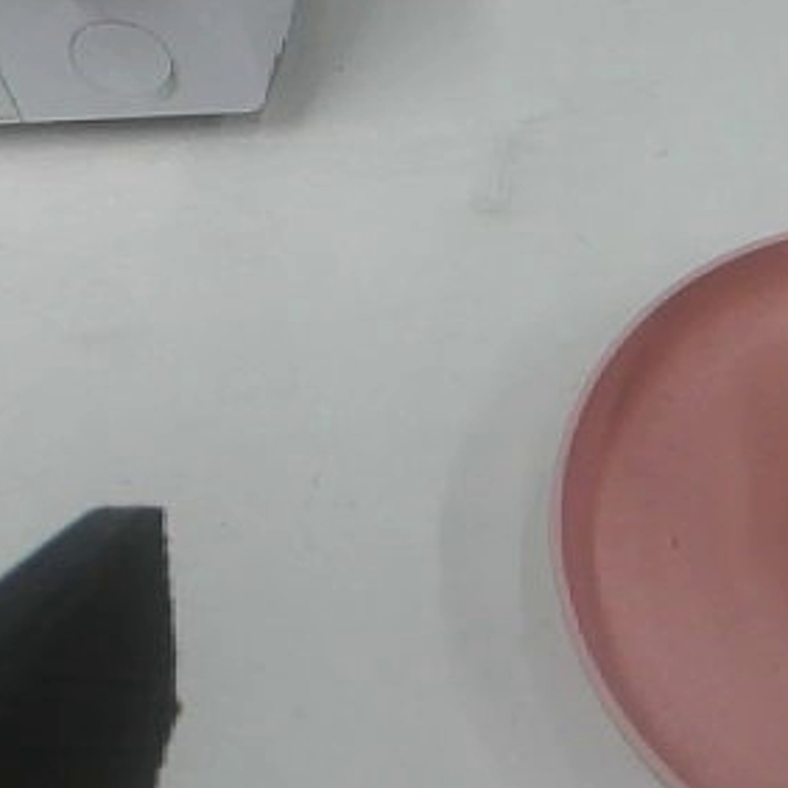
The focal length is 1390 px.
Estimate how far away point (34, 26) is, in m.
0.493
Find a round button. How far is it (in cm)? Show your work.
Pixel: (124, 60)
Edge pixels: (71, 60), (171, 60)
Size in the image = 171 − 71 = 100 px
Actual size ≈ 3.6 cm
Depth = focal length × actual size / size in the image = 1390 × 3.6 / 100 = 50.0 cm
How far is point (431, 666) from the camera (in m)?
0.393
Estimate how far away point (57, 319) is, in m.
0.486
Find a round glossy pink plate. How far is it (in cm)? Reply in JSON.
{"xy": [769, 683], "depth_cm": 38.1}
